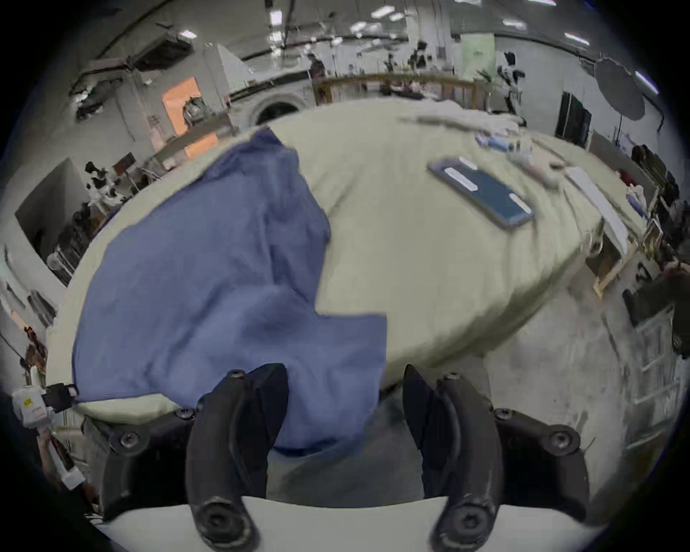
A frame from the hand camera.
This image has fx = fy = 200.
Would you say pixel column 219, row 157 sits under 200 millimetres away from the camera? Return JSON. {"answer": false}
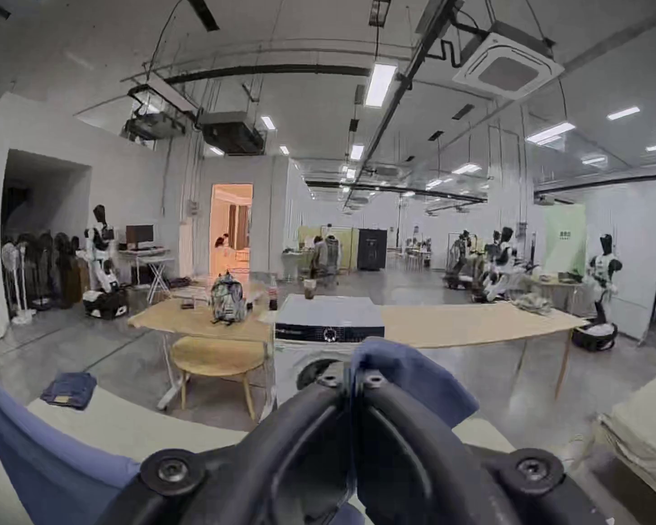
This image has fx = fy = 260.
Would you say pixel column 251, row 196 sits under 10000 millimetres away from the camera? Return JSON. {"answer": true}
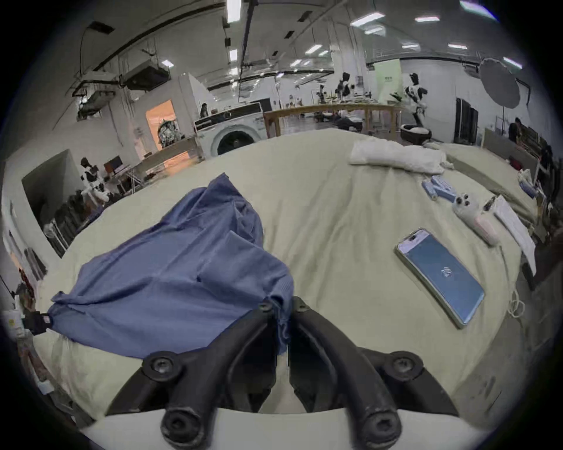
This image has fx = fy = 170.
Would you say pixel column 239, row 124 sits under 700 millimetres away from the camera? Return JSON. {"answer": false}
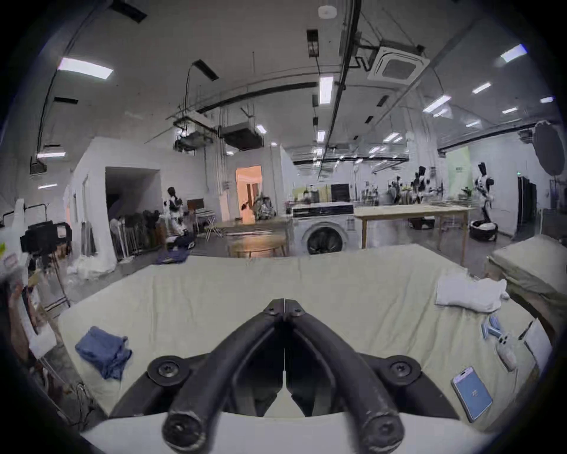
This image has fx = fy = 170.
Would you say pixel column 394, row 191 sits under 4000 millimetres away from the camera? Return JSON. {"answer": false}
